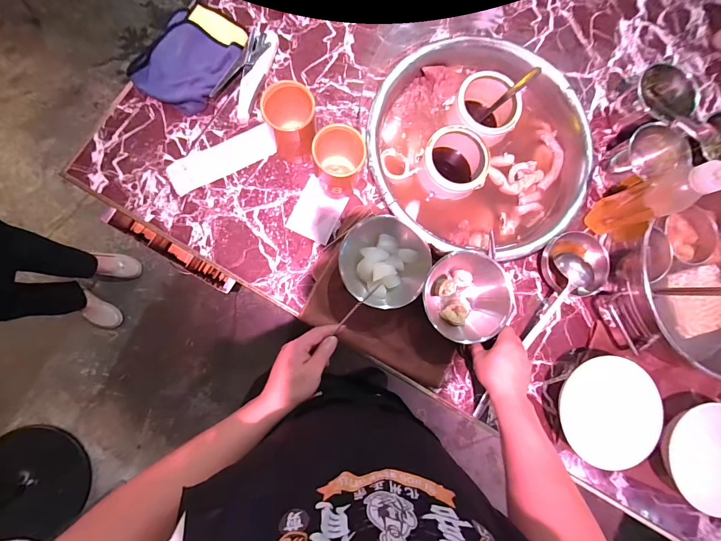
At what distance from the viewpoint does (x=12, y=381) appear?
1353mm

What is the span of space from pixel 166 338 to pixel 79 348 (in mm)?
308

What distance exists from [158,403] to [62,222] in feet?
2.539

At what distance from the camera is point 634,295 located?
574 mm

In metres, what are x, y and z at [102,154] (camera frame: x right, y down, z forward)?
(-0.446, -0.200, 0.585)

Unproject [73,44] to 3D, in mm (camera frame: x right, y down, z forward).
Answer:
(-1354, -1065, 1595)

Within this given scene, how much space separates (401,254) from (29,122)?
1594 mm

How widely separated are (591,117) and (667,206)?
0.913 ft

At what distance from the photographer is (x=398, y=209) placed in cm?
61.0

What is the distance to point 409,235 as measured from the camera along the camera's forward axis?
57.1 centimetres

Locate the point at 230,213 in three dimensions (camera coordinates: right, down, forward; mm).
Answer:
(-229, -100, 595)

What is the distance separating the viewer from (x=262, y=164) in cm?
60.7

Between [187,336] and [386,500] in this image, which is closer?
[386,500]

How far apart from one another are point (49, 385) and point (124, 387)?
256 millimetres

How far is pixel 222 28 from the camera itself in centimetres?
61.2

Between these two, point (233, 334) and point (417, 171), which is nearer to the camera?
point (417, 171)

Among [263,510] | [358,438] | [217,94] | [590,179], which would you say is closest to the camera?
[263,510]

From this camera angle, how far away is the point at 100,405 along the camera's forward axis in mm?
1261

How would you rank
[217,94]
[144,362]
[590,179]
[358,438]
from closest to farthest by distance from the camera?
[358,438] → [217,94] → [590,179] → [144,362]

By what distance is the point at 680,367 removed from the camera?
1.997 ft

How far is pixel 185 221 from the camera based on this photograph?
0.586 meters

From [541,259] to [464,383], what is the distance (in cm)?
26.6

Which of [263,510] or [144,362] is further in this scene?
[144,362]
